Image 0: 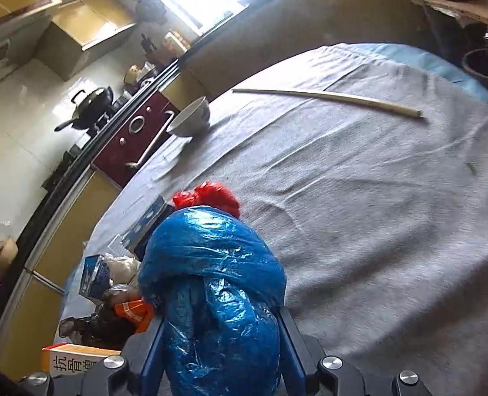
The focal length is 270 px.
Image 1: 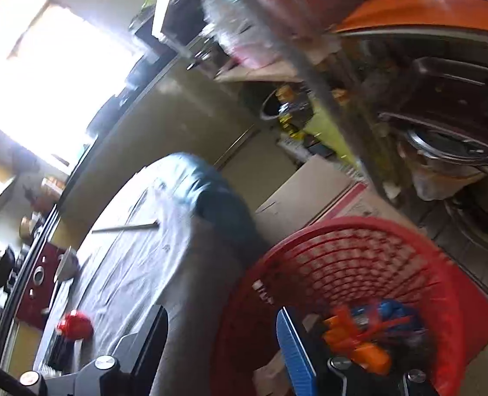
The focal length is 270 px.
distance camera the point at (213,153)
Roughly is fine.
Maybe 1.7 metres.
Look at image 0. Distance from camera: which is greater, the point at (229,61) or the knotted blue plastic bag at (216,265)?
Probably the point at (229,61).
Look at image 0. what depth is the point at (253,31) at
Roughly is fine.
The camera is 1.3 metres from the point at (253,31).
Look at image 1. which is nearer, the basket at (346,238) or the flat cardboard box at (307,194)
It looks like the basket is nearer.
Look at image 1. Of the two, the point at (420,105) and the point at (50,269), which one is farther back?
That's the point at (50,269).
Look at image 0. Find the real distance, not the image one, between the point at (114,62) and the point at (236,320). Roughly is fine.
2.3 metres
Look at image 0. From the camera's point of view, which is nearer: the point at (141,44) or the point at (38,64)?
The point at (38,64), it seems.
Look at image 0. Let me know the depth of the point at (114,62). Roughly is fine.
1.8 metres from the camera.
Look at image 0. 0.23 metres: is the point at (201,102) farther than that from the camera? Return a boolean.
true
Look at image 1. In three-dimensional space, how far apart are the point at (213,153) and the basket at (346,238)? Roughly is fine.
They're about 1.5 metres apart.
